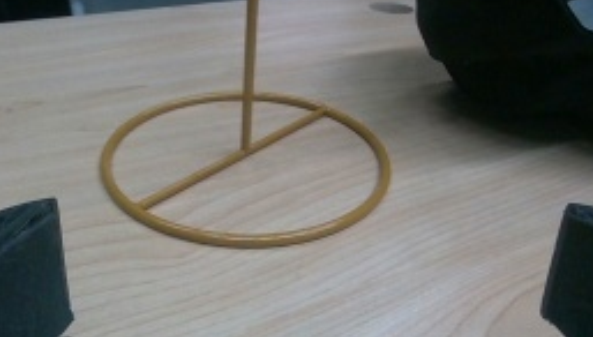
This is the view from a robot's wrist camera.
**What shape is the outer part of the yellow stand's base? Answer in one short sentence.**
It is a round ring.

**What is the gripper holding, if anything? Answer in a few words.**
Nothing, it's empty

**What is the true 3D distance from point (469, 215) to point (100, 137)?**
21.2cm.

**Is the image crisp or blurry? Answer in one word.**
Blurry

